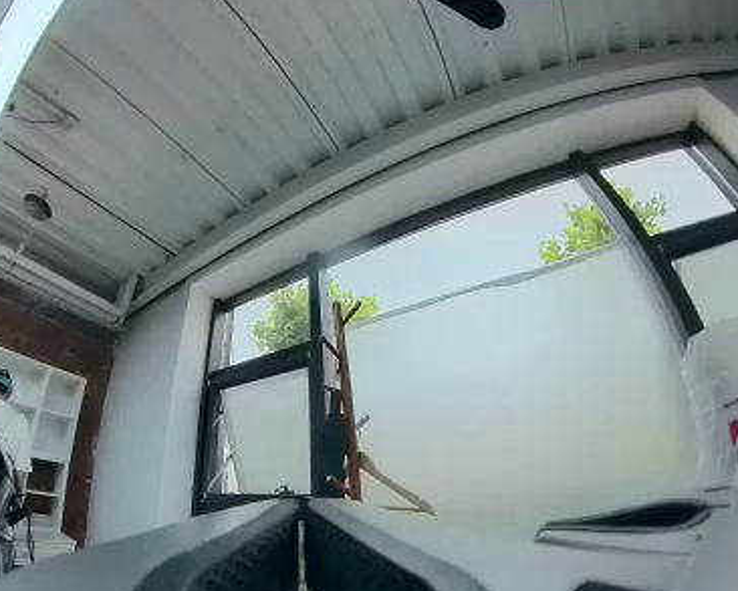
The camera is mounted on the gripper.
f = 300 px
What's the range from the camera to point (547, 501), in m? Leave out the unit. Answer: 0.9
dist point (408, 186) to point (309, 275), in m? Leave out the unit. Answer: 0.7
How far is point (454, 83) away from point (571, 295), in m? Leave out the unit. Answer: 1.1
Distance of point (126, 297) from the lens, in m? Leave out the unit. Answer: 2.0
dist point (126, 297) to point (438, 93), in m? Leave out the unit. Answer: 2.6
distance camera point (438, 93)
I need it in m. Leave out the unit. Answer: 1.5
